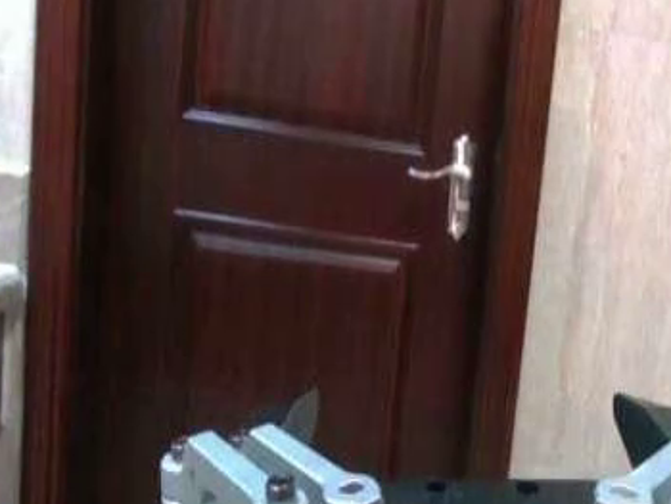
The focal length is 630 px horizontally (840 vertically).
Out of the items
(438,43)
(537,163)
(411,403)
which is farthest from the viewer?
(411,403)

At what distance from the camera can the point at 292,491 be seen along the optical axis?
0.477 ft

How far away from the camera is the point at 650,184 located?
1.035 meters

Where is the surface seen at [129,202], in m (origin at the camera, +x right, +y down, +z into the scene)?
(-0.360, -0.069, 1.182)

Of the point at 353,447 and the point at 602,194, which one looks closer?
the point at 602,194

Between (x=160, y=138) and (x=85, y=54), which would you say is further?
(x=160, y=138)

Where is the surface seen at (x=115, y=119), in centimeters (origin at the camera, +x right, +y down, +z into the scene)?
(-37.9, -17.8, 116.4)

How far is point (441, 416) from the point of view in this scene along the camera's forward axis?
1213mm

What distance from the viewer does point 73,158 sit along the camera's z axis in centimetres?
106.9

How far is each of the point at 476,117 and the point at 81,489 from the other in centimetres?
87.5

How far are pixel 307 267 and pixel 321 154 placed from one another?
6.31 inches

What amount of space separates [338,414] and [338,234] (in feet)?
0.863

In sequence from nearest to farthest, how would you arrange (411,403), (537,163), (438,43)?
(537,163) < (438,43) < (411,403)

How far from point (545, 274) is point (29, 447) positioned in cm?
89.2

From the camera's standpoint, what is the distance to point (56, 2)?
40.69 inches

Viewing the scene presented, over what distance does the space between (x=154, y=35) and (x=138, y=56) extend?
0.039m

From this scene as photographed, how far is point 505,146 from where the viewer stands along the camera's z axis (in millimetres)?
1044

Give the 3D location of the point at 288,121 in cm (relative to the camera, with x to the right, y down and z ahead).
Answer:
(-8.0, -17.9, 115.3)

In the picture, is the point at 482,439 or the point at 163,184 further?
the point at 163,184

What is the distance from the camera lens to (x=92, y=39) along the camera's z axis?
3.511 ft

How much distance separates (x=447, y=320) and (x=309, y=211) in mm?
305

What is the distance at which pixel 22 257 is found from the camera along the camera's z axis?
1091 mm

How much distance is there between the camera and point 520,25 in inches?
39.70
